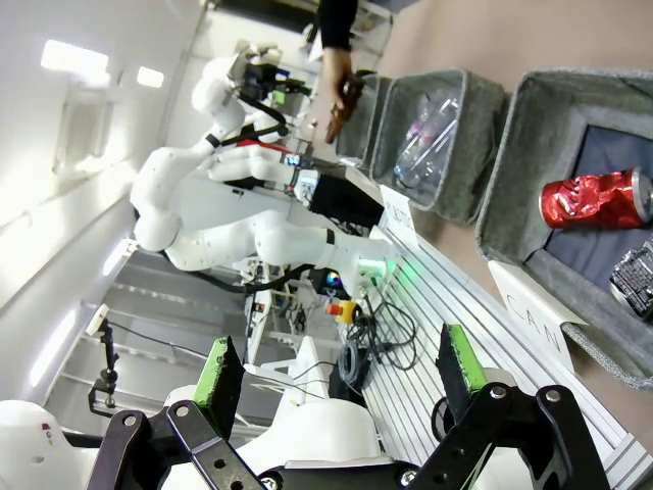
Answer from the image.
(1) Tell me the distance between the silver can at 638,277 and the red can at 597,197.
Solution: 88 millimetres
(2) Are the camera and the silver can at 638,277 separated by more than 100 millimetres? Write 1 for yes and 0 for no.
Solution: 1
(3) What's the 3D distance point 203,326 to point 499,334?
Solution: 3756 millimetres
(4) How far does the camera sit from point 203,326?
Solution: 3860 millimetres
